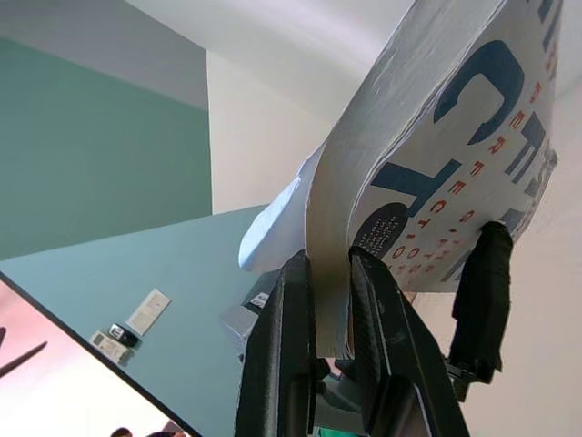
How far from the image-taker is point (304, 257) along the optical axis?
0.319 ft

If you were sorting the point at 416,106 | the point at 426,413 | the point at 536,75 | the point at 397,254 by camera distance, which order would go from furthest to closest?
the point at 397,254 → the point at 536,75 → the point at 416,106 → the point at 426,413

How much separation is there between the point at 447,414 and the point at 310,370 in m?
0.024

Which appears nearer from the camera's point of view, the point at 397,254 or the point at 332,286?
the point at 332,286

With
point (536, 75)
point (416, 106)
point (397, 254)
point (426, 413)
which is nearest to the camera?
point (426, 413)

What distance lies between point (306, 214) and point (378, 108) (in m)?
0.033

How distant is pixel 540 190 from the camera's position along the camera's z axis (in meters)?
0.207

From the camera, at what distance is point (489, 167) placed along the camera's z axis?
0.489ft

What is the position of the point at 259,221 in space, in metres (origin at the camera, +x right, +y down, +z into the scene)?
(-0.010, 0.003, 0.117)

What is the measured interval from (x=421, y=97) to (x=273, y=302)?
0.205 ft

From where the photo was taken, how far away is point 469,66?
9.6 centimetres

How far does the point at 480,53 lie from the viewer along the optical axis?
0.314 ft

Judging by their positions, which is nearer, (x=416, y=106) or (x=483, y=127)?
(x=416, y=106)

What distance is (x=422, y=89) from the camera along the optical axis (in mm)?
92

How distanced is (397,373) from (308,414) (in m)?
0.018

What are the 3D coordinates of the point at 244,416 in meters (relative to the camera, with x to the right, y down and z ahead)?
(-0.008, 0.035, 0.062)

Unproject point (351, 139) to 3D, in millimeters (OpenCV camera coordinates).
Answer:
(16, -19, 96)

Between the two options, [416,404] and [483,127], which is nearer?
[416,404]

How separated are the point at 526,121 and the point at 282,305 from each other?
12.5 centimetres

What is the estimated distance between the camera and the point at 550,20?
0.106 m

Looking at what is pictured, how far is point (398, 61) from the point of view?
0.301 ft

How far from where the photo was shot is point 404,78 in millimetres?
92
